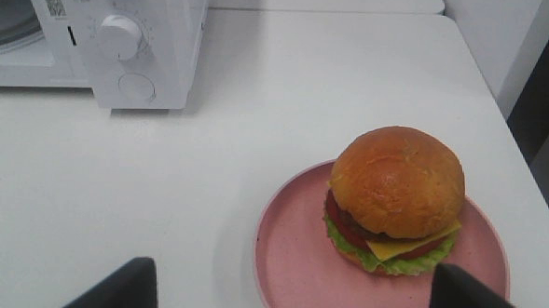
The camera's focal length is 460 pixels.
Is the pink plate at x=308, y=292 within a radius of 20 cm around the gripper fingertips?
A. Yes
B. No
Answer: B
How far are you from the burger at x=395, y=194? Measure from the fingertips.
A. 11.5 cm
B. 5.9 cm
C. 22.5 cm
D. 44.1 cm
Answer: C
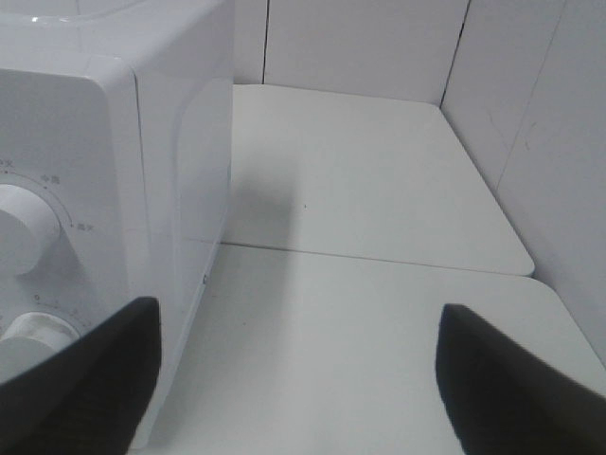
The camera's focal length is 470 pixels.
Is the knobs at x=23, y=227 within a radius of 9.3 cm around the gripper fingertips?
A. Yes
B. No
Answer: B
